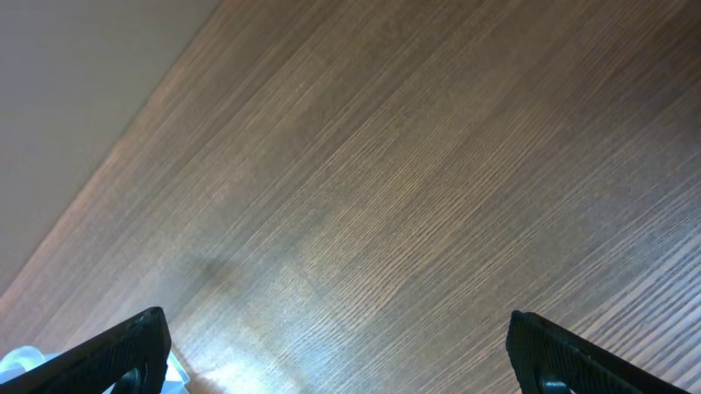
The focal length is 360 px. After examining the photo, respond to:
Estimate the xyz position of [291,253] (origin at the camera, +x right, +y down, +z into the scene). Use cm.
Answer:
(-5.8, 6.0, 37.0)

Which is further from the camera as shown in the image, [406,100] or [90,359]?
[406,100]

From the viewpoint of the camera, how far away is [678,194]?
270 mm

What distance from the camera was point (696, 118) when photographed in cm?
27.3

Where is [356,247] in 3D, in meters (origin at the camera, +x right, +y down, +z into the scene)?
(0.009, 0.051, 0.348)

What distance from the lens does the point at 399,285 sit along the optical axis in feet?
1.084

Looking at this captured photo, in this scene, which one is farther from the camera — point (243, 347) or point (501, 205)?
point (243, 347)

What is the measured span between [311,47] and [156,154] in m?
0.240

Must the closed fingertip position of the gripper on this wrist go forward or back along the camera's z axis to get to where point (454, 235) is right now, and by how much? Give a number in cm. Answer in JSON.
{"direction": "forward", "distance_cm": 22.6}

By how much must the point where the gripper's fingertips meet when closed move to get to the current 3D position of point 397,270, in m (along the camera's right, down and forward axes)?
(0.047, 0.036, 0.238)

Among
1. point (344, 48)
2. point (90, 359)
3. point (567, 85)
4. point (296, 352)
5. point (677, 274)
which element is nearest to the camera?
point (90, 359)

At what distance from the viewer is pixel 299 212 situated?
1.227 ft

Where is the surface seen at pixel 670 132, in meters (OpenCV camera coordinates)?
(0.255, -0.049, 0.277)

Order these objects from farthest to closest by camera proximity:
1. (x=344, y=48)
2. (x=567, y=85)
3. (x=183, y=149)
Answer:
(x=183, y=149)
(x=344, y=48)
(x=567, y=85)

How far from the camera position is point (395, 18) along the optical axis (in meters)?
0.368

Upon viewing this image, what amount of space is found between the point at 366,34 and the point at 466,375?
13.54 inches

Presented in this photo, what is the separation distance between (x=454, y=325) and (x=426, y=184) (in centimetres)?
12.8

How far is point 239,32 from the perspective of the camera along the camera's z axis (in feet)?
1.419

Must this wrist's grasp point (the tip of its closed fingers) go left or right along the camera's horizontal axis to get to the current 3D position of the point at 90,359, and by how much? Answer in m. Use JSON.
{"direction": "left", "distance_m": 0.048}

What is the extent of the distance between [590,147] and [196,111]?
42.1cm

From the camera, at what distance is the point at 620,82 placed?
293 mm

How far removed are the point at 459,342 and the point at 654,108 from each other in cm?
24.8

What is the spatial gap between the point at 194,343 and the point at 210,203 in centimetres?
15.8

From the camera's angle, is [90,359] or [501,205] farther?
[501,205]

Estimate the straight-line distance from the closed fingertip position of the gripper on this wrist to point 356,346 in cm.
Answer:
26.4

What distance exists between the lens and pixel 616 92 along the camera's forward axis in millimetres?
293

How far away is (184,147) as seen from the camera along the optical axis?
43.7 centimetres
